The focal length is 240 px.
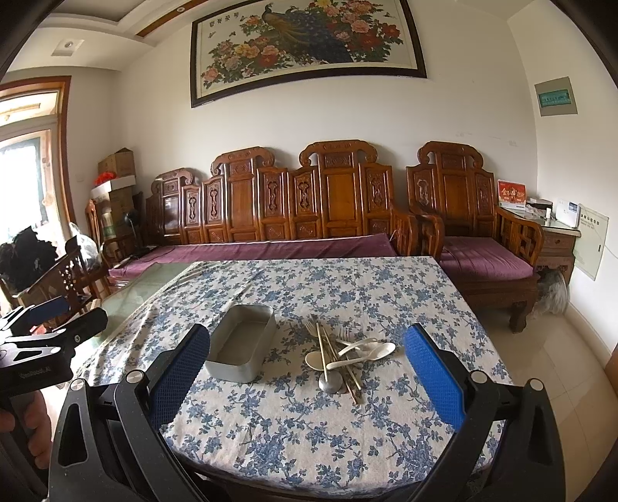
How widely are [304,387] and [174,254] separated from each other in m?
1.583

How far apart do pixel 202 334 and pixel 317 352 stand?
40.3 centimetres

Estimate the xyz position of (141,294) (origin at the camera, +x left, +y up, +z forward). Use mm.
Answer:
(679, -140, 796)

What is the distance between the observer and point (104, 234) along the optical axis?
1.546 m

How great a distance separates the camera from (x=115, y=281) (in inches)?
56.01

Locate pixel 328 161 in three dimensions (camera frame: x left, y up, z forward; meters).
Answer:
(-0.141, 0.660, 1.495)

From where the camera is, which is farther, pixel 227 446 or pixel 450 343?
pixel 450 343

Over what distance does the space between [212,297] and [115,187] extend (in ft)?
5.740

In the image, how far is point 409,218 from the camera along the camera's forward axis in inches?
38.20

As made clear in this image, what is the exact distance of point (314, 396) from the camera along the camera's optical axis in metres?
0.385

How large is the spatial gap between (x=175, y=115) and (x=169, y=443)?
2.235 metres

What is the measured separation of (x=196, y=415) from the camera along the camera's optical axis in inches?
13.39

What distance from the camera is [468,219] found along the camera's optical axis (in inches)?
53.38

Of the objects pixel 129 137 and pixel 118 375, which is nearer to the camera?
pixel 118 375

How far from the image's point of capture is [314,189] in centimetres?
154.7

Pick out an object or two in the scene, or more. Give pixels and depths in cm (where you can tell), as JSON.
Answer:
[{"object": "framed peony-and-peacock painting", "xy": [309, 42]}, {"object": "metal spoon", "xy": [330, 382], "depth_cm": 39.8}, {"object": "worktop", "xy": [309, 455], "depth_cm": 27.3}]

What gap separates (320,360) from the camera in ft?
1.474

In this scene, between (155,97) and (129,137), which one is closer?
(155,97)
